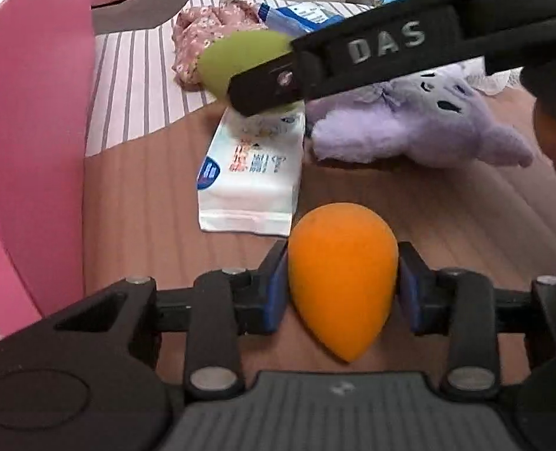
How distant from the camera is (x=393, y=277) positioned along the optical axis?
13.2 cm

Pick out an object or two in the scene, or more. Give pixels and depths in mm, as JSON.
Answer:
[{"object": "purple plush toy", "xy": [429, 128], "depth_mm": 202}, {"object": "white wipes pack", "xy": [252, 175], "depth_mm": 183}, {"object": "orange sponge", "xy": [342, 275], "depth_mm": 128}]

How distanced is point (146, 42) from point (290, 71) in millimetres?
251

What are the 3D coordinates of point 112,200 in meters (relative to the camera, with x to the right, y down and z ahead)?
(-0.079, -0.009, 0.199)

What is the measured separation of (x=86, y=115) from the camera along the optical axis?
0.798 ft

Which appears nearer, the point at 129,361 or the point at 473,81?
the point at 129,361

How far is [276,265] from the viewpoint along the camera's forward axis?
0.132m

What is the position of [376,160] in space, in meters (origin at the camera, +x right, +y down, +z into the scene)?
(0.053, -0.034, 0.229)

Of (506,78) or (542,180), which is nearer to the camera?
(542,180)

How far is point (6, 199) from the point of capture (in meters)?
0.091

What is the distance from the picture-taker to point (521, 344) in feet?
0.469

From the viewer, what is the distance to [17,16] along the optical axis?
0.099m

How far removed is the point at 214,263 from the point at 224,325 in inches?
3.63

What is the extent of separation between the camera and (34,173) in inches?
4.61

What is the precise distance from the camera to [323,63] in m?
0.107

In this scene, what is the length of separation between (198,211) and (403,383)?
0.446 feet

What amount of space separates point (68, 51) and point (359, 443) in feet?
0.673

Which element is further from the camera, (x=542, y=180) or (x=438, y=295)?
(x=542, y=180)
